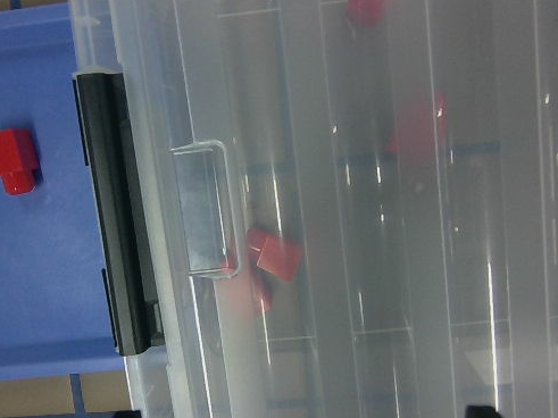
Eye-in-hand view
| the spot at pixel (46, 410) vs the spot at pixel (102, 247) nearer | spot at pixel (102, 247) |
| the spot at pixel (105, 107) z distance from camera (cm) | 31.5 |
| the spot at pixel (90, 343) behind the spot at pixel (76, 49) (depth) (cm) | 19.5 |
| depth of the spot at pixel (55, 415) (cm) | 52.9 |
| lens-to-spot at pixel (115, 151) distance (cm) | 32.0 |
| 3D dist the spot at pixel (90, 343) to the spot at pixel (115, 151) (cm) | 27.0 |
